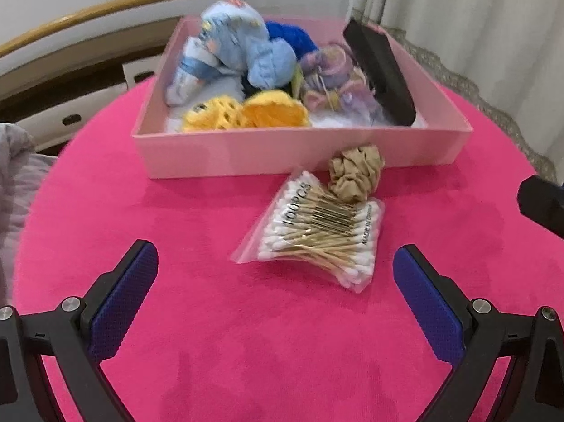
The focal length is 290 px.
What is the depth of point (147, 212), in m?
0.200
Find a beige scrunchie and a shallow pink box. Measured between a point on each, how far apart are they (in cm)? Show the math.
Beige scrunchie: pixel (354, 171), depth ≈ 20.0 cm
Shallow pink box: pixel (267, 151), depth ≈ 21.3 cm
Gap in the image plane ≈ 6.5 cm
Depth gap = 21.3 - 20.0 = 1.3 cm
Distance = sqrt(gap in the image plane^2 + depth gap^2) = sqrt(6.5^2 + 1.3^2) = 6.6 cm
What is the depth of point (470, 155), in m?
0.264
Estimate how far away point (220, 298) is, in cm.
16.2
